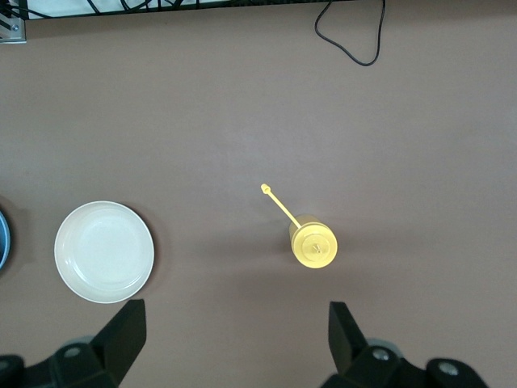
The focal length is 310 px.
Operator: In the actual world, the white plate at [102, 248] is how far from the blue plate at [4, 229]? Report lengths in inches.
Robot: 7.7 inches
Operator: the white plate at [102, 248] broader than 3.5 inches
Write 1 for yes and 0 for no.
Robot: 1
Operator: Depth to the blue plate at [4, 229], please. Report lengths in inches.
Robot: 24.0 inches
